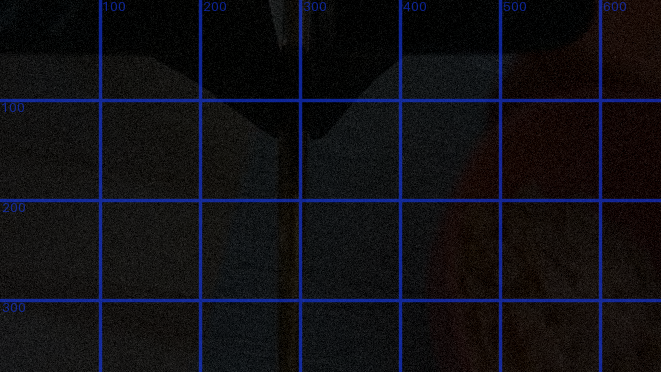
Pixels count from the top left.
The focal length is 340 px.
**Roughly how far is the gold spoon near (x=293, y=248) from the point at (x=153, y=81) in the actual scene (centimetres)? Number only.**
15.5

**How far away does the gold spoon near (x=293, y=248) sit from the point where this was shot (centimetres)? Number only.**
9.4

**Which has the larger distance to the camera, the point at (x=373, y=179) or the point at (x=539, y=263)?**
point at (x=373, y=179)

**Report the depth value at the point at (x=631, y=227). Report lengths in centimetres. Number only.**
14.6

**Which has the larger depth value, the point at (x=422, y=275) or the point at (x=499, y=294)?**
point at (x=422, y=275)

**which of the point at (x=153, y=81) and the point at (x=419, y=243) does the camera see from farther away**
point at (x=153, y=81)

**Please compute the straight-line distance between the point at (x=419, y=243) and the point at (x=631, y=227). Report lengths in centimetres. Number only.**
9.1

